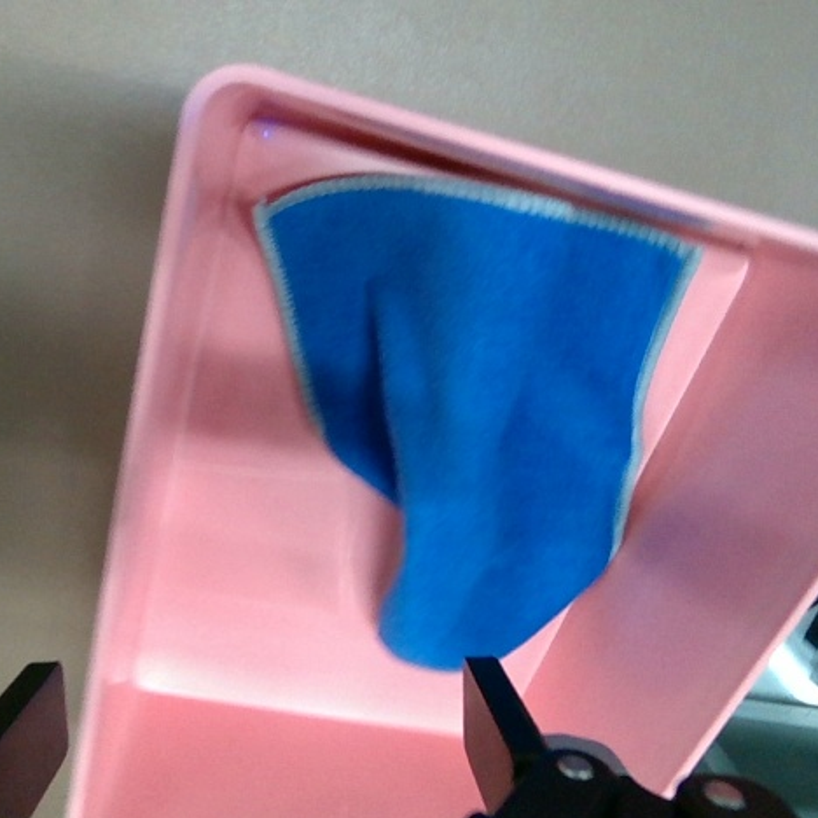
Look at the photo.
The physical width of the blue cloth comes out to 183 mm.
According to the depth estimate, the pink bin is 347 mm from the camera.
